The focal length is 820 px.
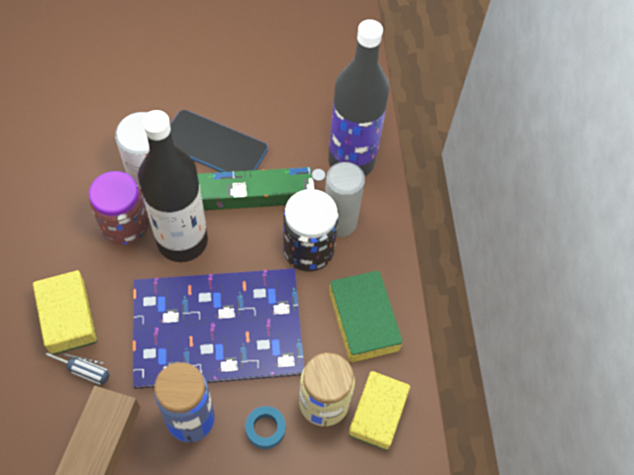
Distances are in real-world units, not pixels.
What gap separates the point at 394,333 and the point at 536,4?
80.3 cm

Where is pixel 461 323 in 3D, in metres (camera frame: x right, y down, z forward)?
(0.385, 0.229, 2.189)

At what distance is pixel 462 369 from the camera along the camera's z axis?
6.984 feet

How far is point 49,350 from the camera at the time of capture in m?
1.119

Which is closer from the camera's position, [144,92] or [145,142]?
[145,142]

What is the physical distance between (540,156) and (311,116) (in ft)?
1.707

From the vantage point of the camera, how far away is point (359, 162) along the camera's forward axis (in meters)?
1.246

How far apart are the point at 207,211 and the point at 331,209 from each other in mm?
226

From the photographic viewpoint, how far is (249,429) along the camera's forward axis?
3.541 ft

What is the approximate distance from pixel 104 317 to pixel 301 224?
0.315 meters

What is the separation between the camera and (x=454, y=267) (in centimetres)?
226.5

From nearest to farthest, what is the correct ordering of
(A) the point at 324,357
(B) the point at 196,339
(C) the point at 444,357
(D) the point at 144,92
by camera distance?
1. (A) the point at 324,357
2. (B) the point at 196,339
3. (D) the point at 144,92
4. (C) the point at 444,357

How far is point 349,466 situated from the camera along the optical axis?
1082 millimetres

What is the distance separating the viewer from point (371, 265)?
122.0 centimetres

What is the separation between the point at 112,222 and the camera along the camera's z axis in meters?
1.151

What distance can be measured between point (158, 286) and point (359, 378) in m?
0.314

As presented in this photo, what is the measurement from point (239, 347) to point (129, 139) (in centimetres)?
33.8

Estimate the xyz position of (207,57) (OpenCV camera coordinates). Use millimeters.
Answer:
(-185, -304, 1389)

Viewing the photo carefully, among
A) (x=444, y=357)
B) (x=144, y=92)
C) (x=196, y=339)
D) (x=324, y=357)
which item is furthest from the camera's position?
(x=444, y=357)

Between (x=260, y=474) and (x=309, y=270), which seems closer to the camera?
(x=260, y=474)

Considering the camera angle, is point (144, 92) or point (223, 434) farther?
point (144, 92)

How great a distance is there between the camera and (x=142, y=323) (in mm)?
1150

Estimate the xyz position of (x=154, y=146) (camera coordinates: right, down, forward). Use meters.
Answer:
(-0.195, -0.109, 0.983)
